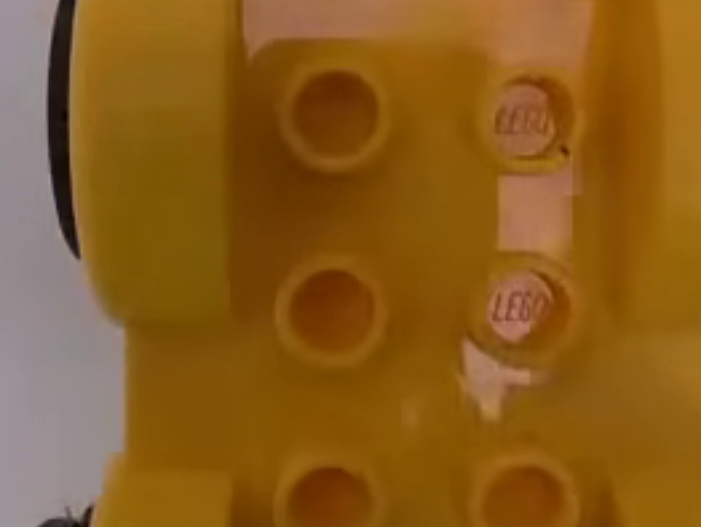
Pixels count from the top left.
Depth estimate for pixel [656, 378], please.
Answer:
roughly 0.088 m
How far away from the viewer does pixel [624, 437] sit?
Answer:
roughly 0.089 m
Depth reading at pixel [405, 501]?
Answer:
roughly 0.089 m
